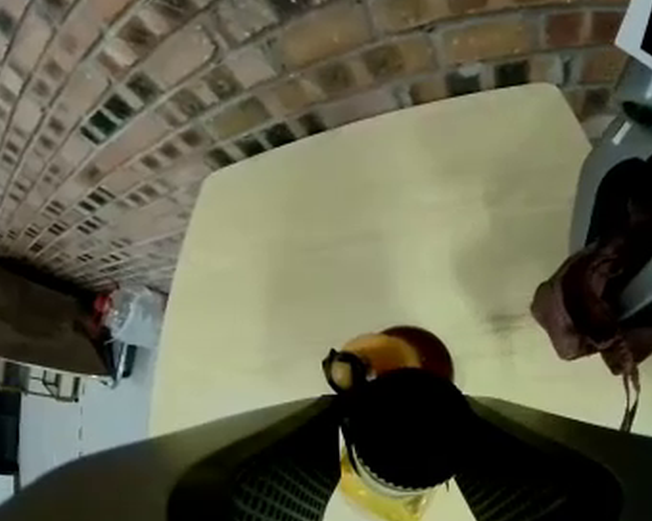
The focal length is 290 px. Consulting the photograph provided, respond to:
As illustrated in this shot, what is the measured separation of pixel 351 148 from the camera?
15.32 inches

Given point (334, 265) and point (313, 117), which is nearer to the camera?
point (334, 265)

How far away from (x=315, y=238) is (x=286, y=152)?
0.189 m

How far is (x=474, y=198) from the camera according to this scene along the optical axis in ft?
0.886

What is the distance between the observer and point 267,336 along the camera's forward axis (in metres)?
0.331

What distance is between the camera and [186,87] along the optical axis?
0.382m

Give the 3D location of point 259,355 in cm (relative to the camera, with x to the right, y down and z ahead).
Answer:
(-7.7, 10.7, 32.6)

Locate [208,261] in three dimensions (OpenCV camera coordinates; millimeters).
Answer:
(-179, 1, 439)

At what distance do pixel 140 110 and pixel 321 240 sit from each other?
0.379 meters

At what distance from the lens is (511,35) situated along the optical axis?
0.243 meters

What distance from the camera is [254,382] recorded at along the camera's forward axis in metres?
0.317

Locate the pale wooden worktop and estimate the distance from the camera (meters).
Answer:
(390,202), 0.320 meters

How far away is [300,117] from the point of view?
1.384 feet

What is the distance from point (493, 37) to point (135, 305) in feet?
4.931

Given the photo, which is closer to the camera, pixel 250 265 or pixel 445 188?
pixel 445 188

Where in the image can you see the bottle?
(384, 497)

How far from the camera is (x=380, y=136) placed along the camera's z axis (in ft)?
1.223

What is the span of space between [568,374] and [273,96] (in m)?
0.478

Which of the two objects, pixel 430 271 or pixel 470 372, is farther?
pixel 430 271
